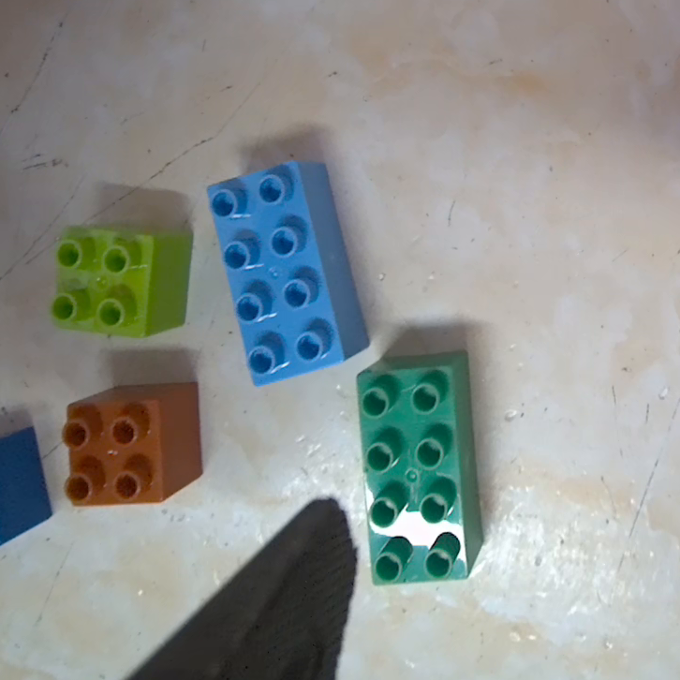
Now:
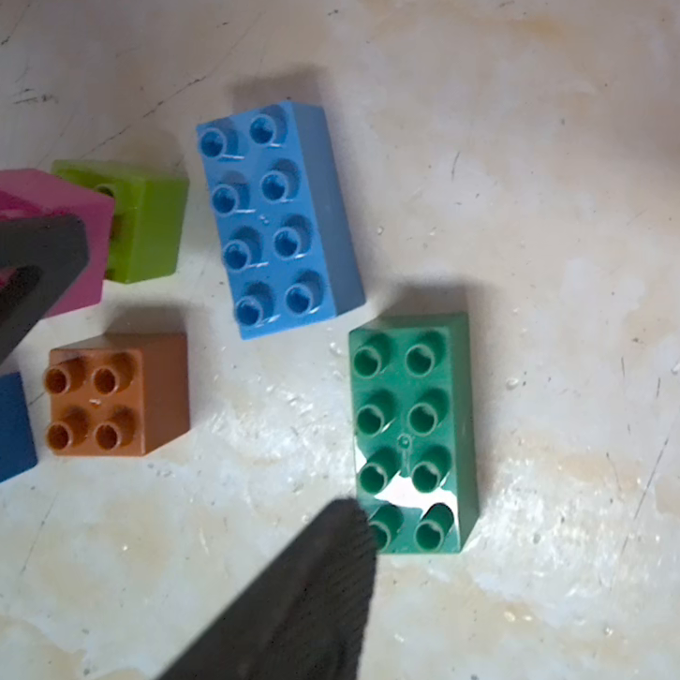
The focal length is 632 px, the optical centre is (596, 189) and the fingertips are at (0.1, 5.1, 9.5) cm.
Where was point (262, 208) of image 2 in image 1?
[272, 261]
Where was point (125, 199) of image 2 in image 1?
[134, 256]
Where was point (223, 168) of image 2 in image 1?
[234, 226]
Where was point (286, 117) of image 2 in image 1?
[292, 176]
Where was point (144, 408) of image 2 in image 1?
[161, 456]
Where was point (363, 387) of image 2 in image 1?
[372, 426]
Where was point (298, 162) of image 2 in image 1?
[305, 217]
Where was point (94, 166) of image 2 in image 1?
[104, 226]
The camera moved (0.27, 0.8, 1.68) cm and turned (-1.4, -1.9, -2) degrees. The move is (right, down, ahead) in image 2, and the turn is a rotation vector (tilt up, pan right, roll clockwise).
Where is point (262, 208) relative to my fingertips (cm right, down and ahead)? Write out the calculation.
Same point in image 1: (272, 261)
Lens distortion: small
Corrected for the turn = (272, 261) rotated by (1.4, 1.9, 2) degrees = (297, 234)
Shift in x = 297 - 262 = 35 px
Pixels from centre = 297 - 596 = -299 px
Depth = (focal length * move right - pixels from centre * move ahead) / shift = (632 * 0.27 - (-299) * 1.68) / 35 = (170.64 - (-502.32)) / 35 = 672.96 / 35 = 19.2 cm
Right of the camera = (x - centre x) * depth / focal length = (262 - 596) * 19.2 / 632 = -10.1 cm
Down from the camera = (y - centre y) * depth / focal length = (208 - 189) * 19.2 / 632 = 0.6 cm
Offset = (right, down, depth) - fingertips = (-10.1, 0.6, 19.2) - (0.1, 5.1, 9.5) = (-10.2, -4.5, 9.7) cm
If I closed now, would that point be between the fingertips? no
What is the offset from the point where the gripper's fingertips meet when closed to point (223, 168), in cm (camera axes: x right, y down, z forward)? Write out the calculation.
Same point in image 1: (234, 226)
Lens distortion: small
Corrected for the turn = (234, 226) rotated by (1.4, 1.9, 2) degrees = (261, 198)
Shift in x = 261 - 223 = 38 px
Pixels from centre = 261 - 596 = -335 px
Depth = (focal length * move right - pixels from centre * move ahead) / shift = (632 * 0.27 - (-335) * 1.68) / 38 = (170.64 - (-562.8)) / 38 = 733.44 / 38 = 19.3 cm
Right of the camera = (x - centre x) * depth / focal length = (223 - 596) * 19.3 / 632 = -11.4 cm
Down from the camera = (y - centre y) * depth / focal length = (168 - 189) * 19.3 / 632 = -0.6 cm
Offset = (right, down, depth) - fingertips = (-11.4, -0.6, 19.3) - (0.1, 5.1, 9.5) = (-11.5, -5.7, 9.8) cm
If I closed now, would that point be between the fingertips? no
